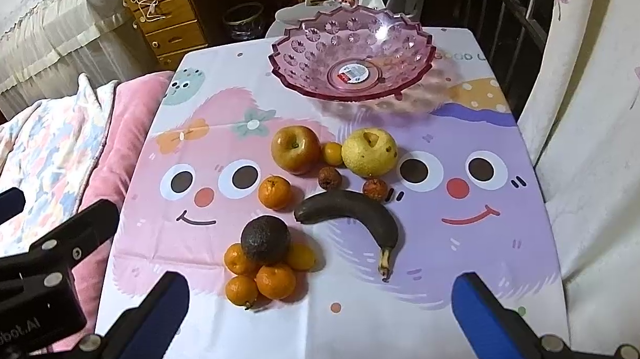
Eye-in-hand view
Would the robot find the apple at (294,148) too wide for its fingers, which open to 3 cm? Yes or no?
yes
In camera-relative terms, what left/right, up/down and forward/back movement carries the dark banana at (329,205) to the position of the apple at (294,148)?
left 4.6 cm, then up 7.3 cm, then forward 2.1 cm
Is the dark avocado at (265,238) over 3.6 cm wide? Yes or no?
yes
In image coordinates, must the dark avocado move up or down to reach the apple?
up
